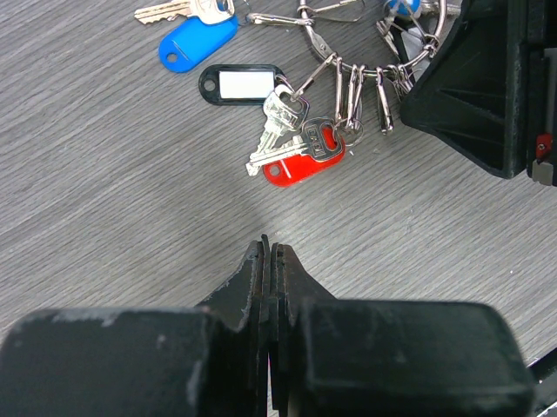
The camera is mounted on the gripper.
Would it be wrong to deny that the blue tag near <184, 48> is to the right of the red-tagged key near <292, 169>, from the camera's perspective?
Answer:
no
If the camera image is displayed rotated a half-turn, which side, left or right, would the blue tag near <184, 48> be on relative to the red-tagged key near <292, 169>?
Answer:
right
